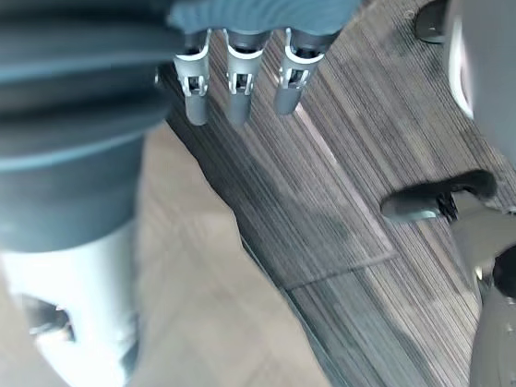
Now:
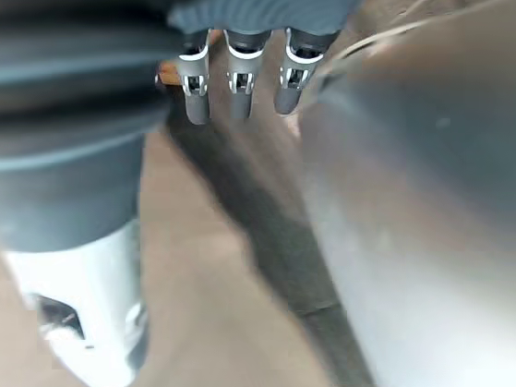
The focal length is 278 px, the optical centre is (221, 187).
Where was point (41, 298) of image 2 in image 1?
on the gripper
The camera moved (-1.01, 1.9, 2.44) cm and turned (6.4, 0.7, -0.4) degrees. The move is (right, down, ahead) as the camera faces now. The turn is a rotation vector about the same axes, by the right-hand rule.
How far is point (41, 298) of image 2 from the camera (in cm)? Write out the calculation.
In image 1: it moves with the camera, so can't triangulate
Estimated depth ≈ 7.9 cm
